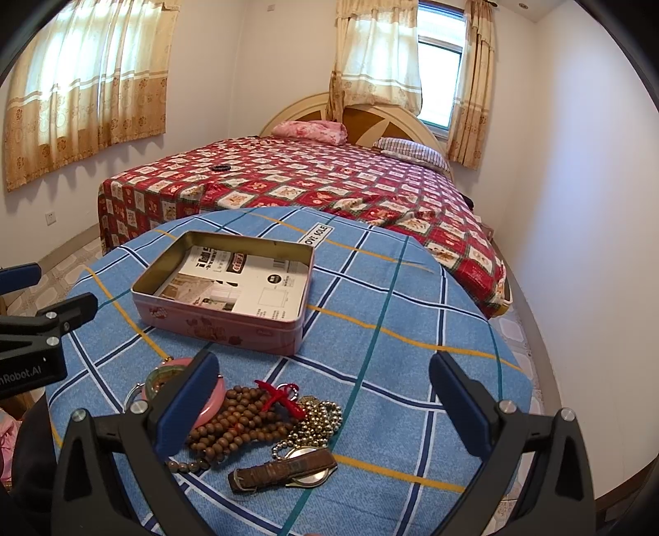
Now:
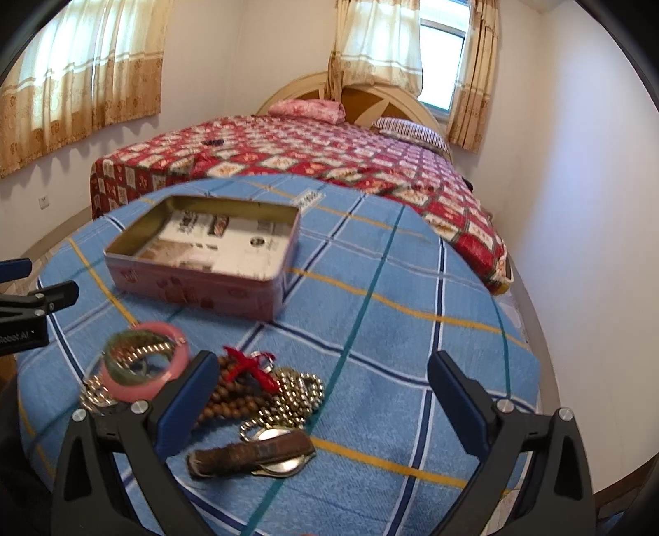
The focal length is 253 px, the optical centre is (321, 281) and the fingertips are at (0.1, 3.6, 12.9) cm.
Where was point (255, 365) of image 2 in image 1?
[284, 396]
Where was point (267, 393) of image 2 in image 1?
[295, 419]
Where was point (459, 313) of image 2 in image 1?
[458, 342]
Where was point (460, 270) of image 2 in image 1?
[460, 300]
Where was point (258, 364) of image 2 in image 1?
[286, 395]
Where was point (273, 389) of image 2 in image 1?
[299, 415]
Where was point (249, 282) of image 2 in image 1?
[274, 323]
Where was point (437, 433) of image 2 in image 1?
[438, 447]
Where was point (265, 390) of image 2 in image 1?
[292, 417]
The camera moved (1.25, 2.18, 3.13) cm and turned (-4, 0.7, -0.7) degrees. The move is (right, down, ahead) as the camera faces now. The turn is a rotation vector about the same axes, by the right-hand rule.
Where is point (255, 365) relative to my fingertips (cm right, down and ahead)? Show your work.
In image 1: (284, 396)
Lens distortion: small
Without the rotation = (284, 396) rotated by (4, -0.7, 0.7) degrees = (281, 375)
Shift in x = 281 - 255 = 26 px
Pixels from centre = 281 - 321 = -40 px
Depth = (focal length · move right - pixels from centre · move ahead) / shift = (253 · 1.25 - (-40) · 3.13) / 26 = (316.25 - (-125.2)) / 26 = 441.45 / 26 = 17.0 cm
Right of the camera ≈ -4.7 cm
Down from the camera ≈ 6.0 cm
From the fingertips = (right, down, depth) - fingertips = (-4.7, 6.0, 17.0) - (0.1, 3.6, 12.9) = (-4.8, 2.4, 4.1) cm
Between the fingers? no
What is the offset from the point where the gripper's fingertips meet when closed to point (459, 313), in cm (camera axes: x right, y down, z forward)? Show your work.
In image 1: (458, 342)
Lens distortion: too large to triangulate
Depth ≈ 24.6 cm
Right of the camera ≈ 15.0 cm
Down from the camera ≈ 3.6 cm
From the fingertips = (right, down, depth) - fingertips = (15.0, 3.6, 24.6) - (0.1, 3.6, 12.9) = (14.9, 0.0, 11.7) cm
Between the fingers? no
